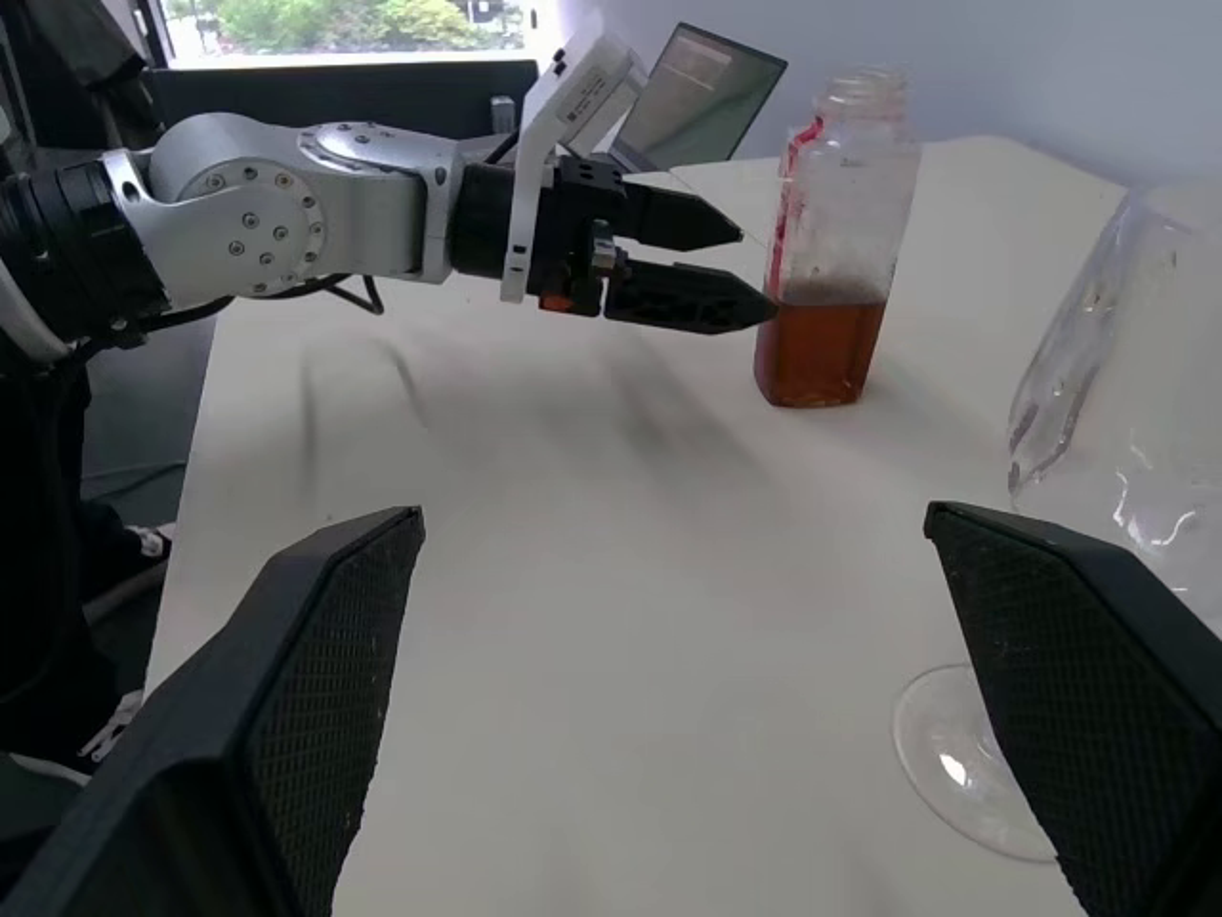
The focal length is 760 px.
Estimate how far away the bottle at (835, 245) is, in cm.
34.5
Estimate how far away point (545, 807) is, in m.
0.221
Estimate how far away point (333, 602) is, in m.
0.073
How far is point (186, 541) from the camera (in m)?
0.308
